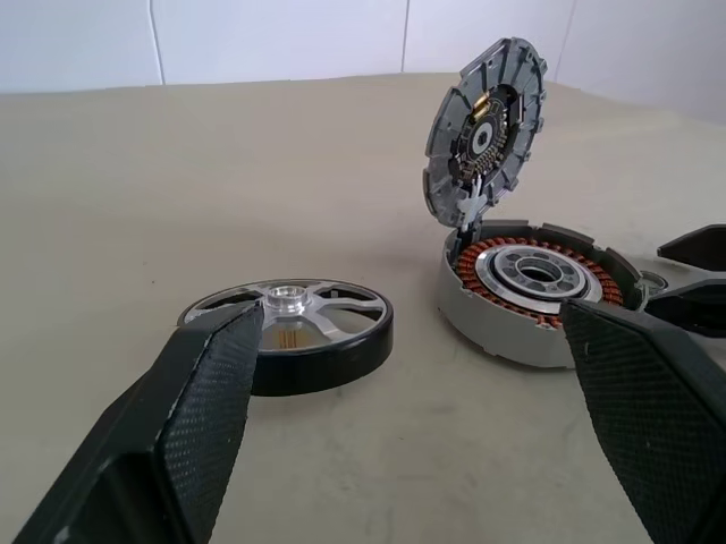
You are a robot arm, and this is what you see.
[INFO] further back: the point at 393,272 or the point at 171,17: The point at 171,17
[INFO] the point at 304,298 rearward offset from the point at 634,376: 90 millimeters
[INFO] the point at 314,376 range from camera: 135 millimeters
[INFO] distance from the point at 304,298 to the point at 314,376: 38 millimeters
